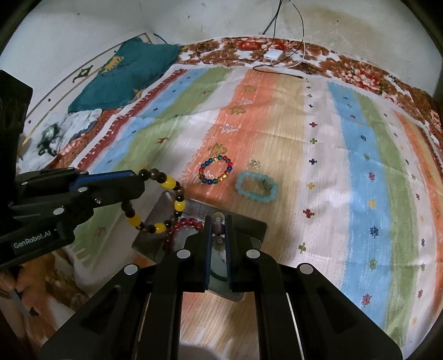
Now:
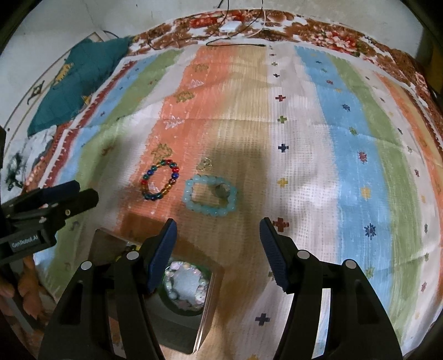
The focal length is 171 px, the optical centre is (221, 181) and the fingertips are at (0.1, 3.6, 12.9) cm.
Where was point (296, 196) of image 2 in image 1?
[320, 196]
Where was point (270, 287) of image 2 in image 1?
[298, 258]
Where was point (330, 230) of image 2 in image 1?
[343, 225]
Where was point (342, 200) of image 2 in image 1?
[353, 205]
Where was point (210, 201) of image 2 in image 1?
[257, 191]
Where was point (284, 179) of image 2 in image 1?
[312, 184]
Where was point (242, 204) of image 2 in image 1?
[280, 196]
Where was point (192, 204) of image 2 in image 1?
[243, 191]
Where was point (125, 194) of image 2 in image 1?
[182, 176]
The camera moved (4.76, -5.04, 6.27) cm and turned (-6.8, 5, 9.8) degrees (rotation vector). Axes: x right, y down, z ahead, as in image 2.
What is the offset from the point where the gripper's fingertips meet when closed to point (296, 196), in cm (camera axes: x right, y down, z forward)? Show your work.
Match in image 1: (320, 196)
Lens distortion: large, but it mostly cancels out here
Corrected for the turn = (320, 196) rotated by (6.8, -5, -9.8) degrees = (301, 160)
Parallax in y = 160 - 196 = -36 px
Pixels from centre = 160 - 181 = -21 px
Depth = (focal length * move down - pixels from centre * move ahead) / parallax = (171 * (-5.04) - (-21) * 6.27) / (-36) = (-861.84 - (-131.67)) / (-36) = -730.17 / (-36) = 20.3 cm
Right of the camera ≈ 9.6 cm
Down from the camera ≈ 1.9 cm
From the fingertips = (right, down, depth) - fingertips = (9.6, 1.9, 20.3) - (0.1, 3.6, 12.9) = (9.5, -1.7, 7.4) cm
Would closing now pinch that exact spot? no
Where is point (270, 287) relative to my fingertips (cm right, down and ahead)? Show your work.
Match in image 1: (298, 258)
Lens distortion: too large to triangulate
Depth by eye ≈ 15.4 cm
Right of the camera ≈ 5.4 cm
Down from the camera ≈ 11.6 cm
From the fingertips = (right, down, depth) - fingertips = (5.4, 11.6, 15.4) - (0.1, 3.6, 12.9) = (5.3, 8.0, 2.5) cm
Would closing now pinch that exact spot? no
